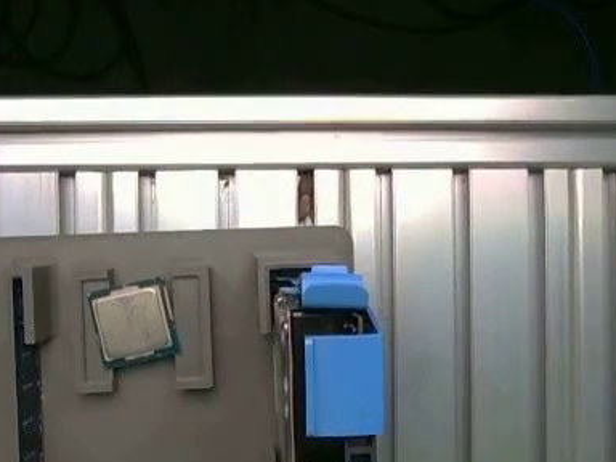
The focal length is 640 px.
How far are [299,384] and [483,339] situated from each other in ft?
0.612

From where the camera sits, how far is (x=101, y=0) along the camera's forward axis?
1135 millimetres

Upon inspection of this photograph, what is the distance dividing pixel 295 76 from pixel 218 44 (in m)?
0.148

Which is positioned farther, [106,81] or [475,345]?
[106,81]

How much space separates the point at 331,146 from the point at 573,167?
127 millimetres

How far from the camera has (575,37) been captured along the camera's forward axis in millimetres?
1168

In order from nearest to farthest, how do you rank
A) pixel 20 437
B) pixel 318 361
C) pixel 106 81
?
pixel 318 361 < pixel 20 437 < pixel 106 81

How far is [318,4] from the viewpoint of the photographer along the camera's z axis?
45.08 inches

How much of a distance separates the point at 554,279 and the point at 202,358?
183 millimetres

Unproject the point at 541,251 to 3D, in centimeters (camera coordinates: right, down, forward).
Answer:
(12.1, 1.1, 32.8)

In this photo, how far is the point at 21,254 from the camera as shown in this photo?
0.304m

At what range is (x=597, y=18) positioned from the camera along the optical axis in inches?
46.09

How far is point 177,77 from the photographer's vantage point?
113.6 centimetres

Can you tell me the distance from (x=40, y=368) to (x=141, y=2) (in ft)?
3.185

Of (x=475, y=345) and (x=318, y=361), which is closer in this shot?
(x=318, y=361)

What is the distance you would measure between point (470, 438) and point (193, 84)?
0.938m

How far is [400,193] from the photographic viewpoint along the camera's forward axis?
32.5 centimetres

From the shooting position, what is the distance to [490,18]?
116.1cm

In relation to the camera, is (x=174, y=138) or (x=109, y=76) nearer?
(x=174, y=138)

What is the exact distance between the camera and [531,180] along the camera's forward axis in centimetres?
33.0

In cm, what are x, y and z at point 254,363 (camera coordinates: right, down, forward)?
(-2.6, 6.5, 30.8)

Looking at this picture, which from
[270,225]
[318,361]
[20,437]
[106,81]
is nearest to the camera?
[318,361]

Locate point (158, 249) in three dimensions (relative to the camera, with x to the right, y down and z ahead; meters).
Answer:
(-0.073, 0.009, 0.308)
